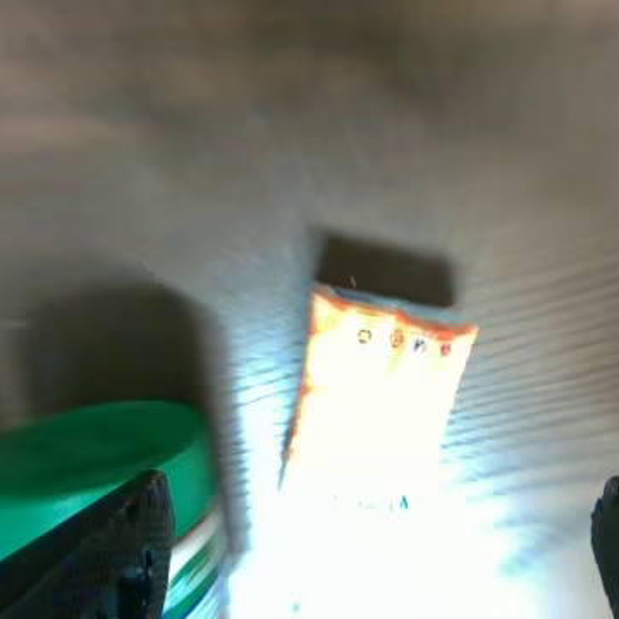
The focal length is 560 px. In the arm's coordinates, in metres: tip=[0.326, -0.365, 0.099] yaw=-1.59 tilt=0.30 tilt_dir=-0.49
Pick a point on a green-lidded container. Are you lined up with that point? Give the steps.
Green-lidded container: pixel (36, 475)
Going straight down, the gripper lands at: (347, 373)
Error right in the image ≈ -0.082 m
Error up in the image ≈ -0.019 m
Image right, in the arm's axes = (cos(yaw), sin(yaw)) = (cos(-1.59), sin(-1.59)) = (-0.019, -1.000)
Image up, in the arm's axes = (-sin(yaw), cos(yaw)) = (1.000, -0.019)
Move = error right · image right + error up · image up = -0.082 · (-0.019, -1.000) + (-0.019) · (1.000, -0.019) = (-0.017, 0.082) m
New position = tip + move = (0.326, -0.365) + (-0.017, 0.082) = (0.309, -0.283) m
Length of the move = √((-0.017)² + 0.082²) = 0.084 m
Lined up (within 0.02 m)? 0.084 ≥ 0.02, so no
